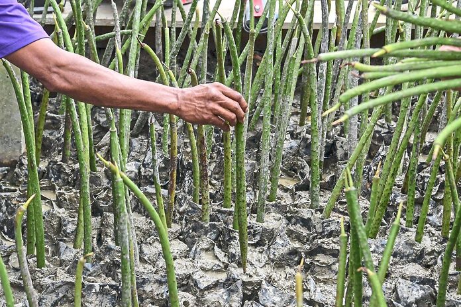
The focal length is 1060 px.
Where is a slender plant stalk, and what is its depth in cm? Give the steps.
Position in the image: (238, 155)
Edges: (226, 24), (244, 270)
Size in pixels = √((244 - 226)² + (270 - 24)²) = 247 px
Actual size ≈ 52.0 cm
Depth = focal length · actual size / size in pixels = 1060 · 52.0 / 247 = 223.2 cm
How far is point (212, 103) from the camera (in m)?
2.033
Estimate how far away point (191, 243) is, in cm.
240.6
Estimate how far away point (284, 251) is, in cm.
234.6
